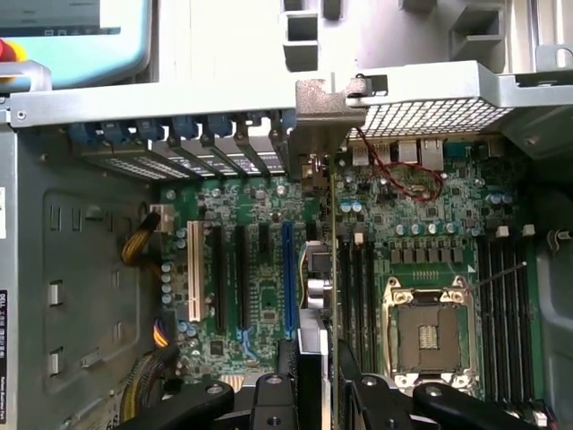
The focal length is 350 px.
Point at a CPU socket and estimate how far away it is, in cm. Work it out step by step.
Pixel: (429, 336)
Edges: (383, 336), (475, 334)
Span in pixels = sqrt((475 - 383)^2 + (336 - 334)^2) = 92 px
Physical span ≈ 7.6 cm
Depth = focal length * physical span / span in pixels = 350 * 7.6 / 92 = 28.9 cm
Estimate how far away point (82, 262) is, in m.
0.223
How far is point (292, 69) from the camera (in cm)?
33.1
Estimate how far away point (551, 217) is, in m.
0.271
